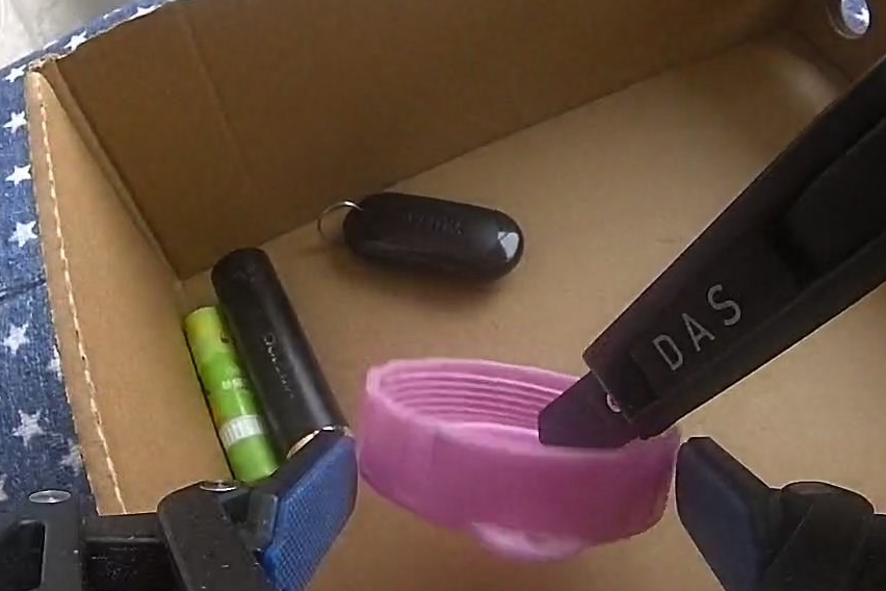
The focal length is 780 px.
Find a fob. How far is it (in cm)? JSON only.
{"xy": [436, 235], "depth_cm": 26.2}
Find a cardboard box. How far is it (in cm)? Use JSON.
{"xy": [585, 48], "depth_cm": 28.8}
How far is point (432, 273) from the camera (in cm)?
26.4
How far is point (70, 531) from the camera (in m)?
0.080
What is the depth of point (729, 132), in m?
0.305
